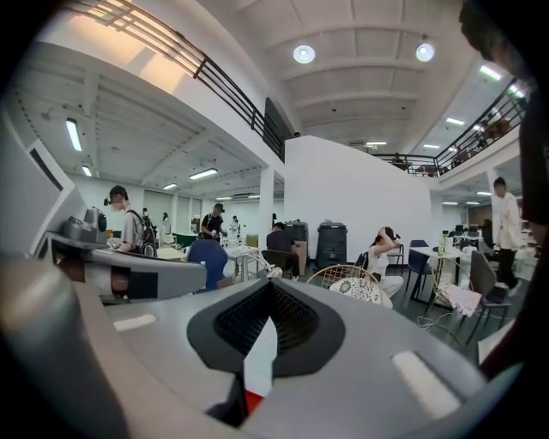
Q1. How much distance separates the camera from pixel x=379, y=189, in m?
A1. 2.431 meters

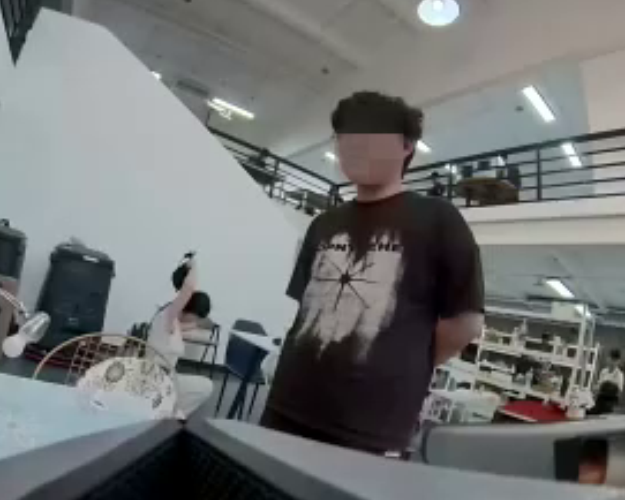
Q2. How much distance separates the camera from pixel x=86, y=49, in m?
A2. 2.862 meters

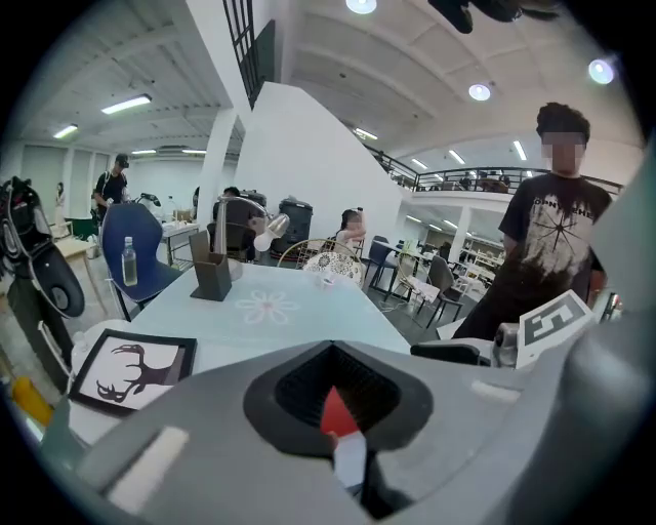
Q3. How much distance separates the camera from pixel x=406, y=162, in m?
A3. 4.769 meters

